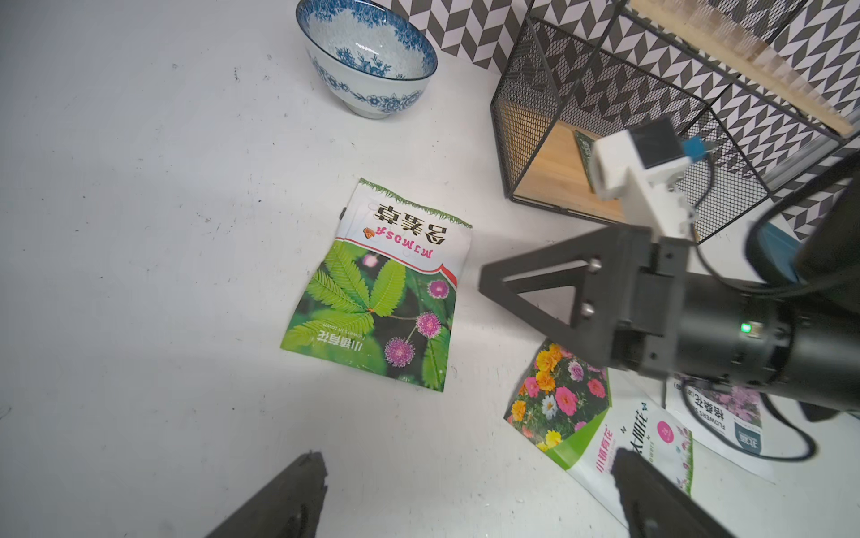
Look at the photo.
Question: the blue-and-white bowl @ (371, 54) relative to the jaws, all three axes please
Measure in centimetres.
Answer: left: 7.7, up: 14.3 and forward: 31.5

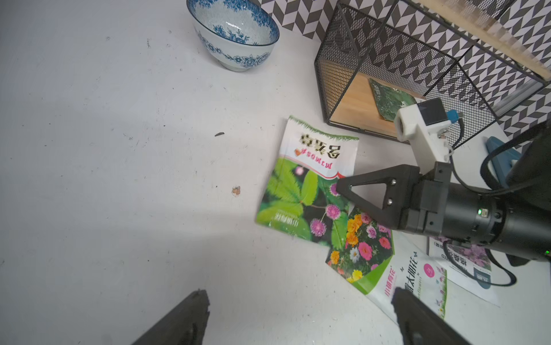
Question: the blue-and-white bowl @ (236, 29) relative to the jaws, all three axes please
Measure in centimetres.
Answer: left: 7.9, up: 14.9 and forward: 31.0

